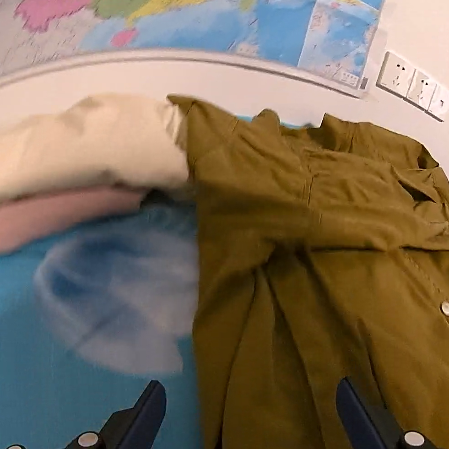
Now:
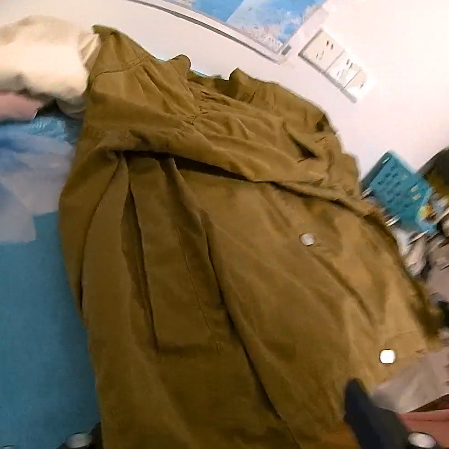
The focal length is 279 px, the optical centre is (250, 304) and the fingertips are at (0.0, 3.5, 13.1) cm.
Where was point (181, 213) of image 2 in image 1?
[336, 324]
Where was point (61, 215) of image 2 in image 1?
[197, 353]
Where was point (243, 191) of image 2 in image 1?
[380, 265]
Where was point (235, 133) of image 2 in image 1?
[355, 197]
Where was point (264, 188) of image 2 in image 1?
[396, 255]
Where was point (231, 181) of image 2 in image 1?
[366, 256]
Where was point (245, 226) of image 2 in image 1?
[393, 314]
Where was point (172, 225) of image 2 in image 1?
[332, 342]
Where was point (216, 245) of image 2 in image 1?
[377, 355]
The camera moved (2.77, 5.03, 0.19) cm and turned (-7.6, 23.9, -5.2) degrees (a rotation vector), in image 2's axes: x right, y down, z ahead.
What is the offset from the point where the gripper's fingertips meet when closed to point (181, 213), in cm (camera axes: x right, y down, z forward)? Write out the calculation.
In image 1: (336, 324)
Lens distortion: too large to triangulate
Depth: about 17.7 cm
Right of the camera: about -4.7 cm
Down from the camera: about -6.2 cm
From the fingertips = (right, down, depth) - fingertips = (-4.7, -6.2, 17.7) - (0.0, 3.5, 13.1) = (-4.7, -9.7, 4.6) cm
Is that point where the fingertips would close? no
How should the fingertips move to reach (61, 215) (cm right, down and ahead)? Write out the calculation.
In image 1: (197, 353)
Lens distortion: too large to triangulate
Depth: about 13.8 cm
Right of the camera: about -11.8 cm
Down from the camera: about -5.5 cm
From the fingertips = (right, down, depth) - fingertips = (-11.8, -5.5, 13.8) - (0.0, 3.5, 13.1) = (-11.8, -9.0, 0.7) cm
Is that point where the fingertips would close? no
